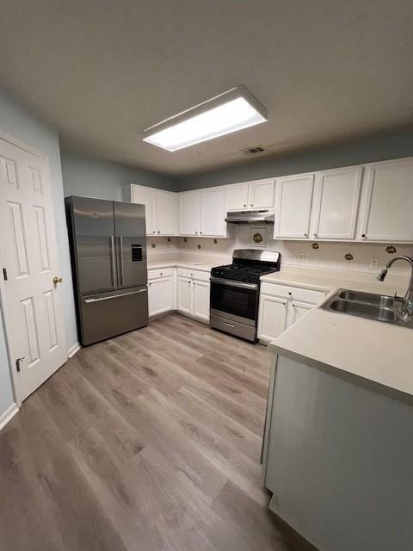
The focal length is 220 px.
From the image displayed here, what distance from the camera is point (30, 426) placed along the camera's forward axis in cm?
167

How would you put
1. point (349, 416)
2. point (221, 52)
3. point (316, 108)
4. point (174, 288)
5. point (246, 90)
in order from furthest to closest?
point (174, 288) → point (316, 108) → point (246, 90) → point (221, 52) → point (349, 416)

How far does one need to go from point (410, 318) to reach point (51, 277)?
2986 millimetres

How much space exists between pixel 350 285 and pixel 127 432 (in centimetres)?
248

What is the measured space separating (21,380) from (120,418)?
909 mm

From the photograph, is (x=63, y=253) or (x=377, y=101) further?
(x=63, y=253)

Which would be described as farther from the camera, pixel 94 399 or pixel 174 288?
pixel 174 288

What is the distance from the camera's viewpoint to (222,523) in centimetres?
114

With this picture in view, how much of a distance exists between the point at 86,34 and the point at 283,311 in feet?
8.94

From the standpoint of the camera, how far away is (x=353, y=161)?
8.34ft

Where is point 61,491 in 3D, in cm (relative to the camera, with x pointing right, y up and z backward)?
(-81, -121, -126)

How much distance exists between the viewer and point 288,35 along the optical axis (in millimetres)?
1186

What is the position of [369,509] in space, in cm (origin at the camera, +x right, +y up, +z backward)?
(64, -91, -88)

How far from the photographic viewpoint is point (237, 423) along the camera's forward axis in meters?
1.74

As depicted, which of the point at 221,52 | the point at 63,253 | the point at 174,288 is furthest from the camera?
the point at 174,288

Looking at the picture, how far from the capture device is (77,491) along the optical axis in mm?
1263

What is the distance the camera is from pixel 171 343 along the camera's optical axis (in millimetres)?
2967

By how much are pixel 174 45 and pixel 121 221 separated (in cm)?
200

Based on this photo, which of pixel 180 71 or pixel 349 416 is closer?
pixel 349 416

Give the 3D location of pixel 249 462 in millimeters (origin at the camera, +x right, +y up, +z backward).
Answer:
(279, -1201, -1440)

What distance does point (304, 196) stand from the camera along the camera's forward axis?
264 cm

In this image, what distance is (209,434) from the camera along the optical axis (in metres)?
1.64

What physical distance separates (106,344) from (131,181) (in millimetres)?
2545
